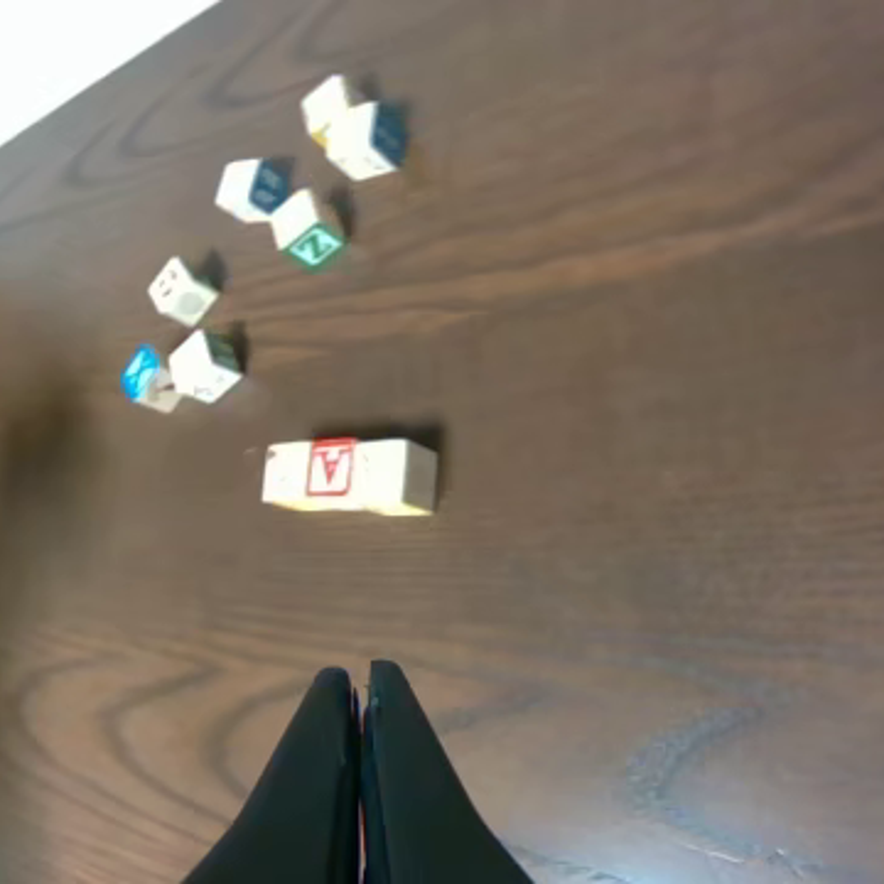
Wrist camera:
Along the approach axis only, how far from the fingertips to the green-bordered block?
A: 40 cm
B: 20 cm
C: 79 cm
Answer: A
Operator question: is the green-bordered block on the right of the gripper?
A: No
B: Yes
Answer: A
